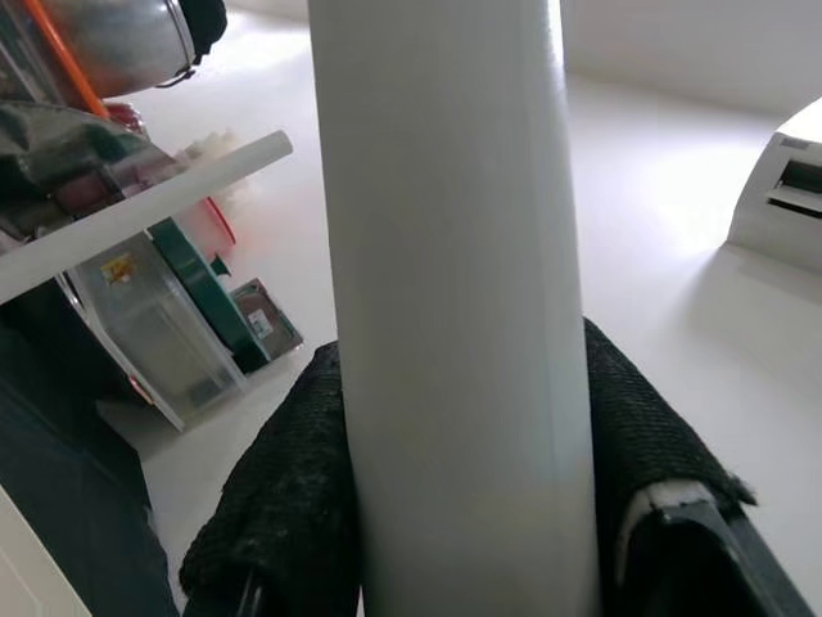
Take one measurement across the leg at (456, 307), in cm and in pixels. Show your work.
Real size: about 3.0 cm
Edges: (337, 317), (579, 298)
Apparent size = sqrt((579 - 337)^2 + (317 - 298)^2) = 243 px
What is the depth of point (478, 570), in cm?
5.8
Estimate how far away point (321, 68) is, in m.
0.064
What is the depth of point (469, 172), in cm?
5.8
